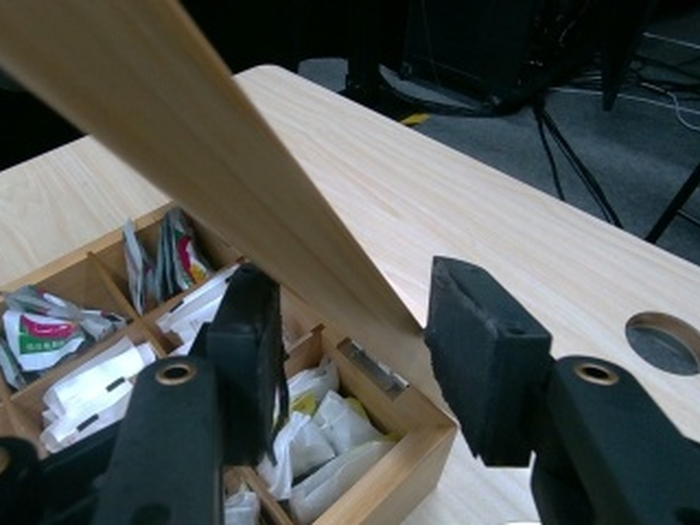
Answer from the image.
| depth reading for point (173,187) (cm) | 5.3 |
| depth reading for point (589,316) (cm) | 34.4 |
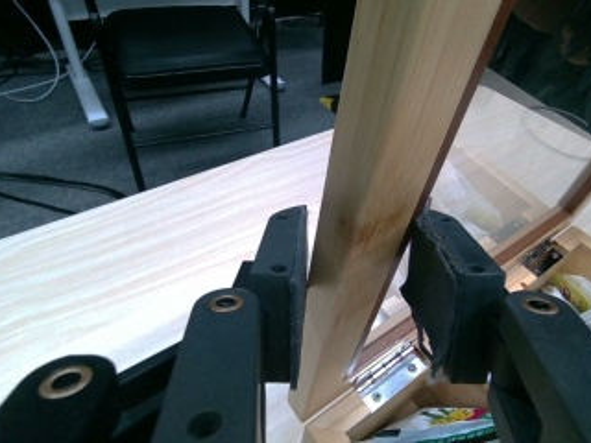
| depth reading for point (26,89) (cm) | 168.9 |
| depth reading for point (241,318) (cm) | 6.8 |
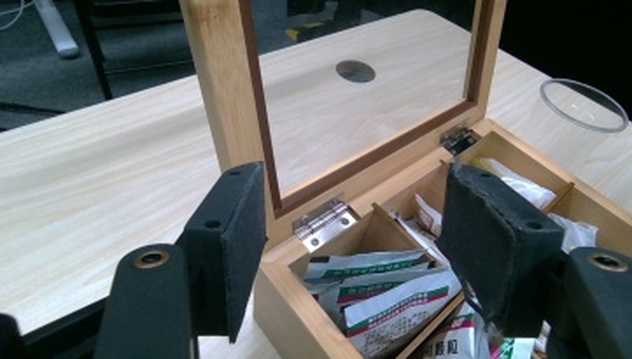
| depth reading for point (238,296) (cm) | 8.0 |
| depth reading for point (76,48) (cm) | 141.9 |
